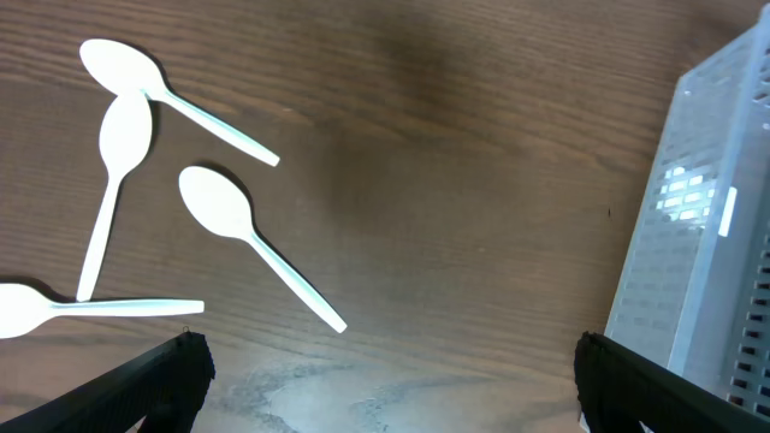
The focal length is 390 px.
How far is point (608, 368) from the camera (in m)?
0.081
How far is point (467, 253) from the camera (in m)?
0.315
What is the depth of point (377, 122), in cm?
32.2
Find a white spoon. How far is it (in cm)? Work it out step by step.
Position in the image: (214, 199)
Endpoints: (183, 170), (343, 330)
Size in pixels = sqrt((343 - 183)^2 + (330 - 170)^2) = 226 px
Real size ≈ 17.4 cm
Depth = focal length * real size / size in pixels = 390 * 17.4 / 226 = 30.0 cm
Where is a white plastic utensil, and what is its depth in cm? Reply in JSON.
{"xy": [28, 308], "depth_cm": 27.8}
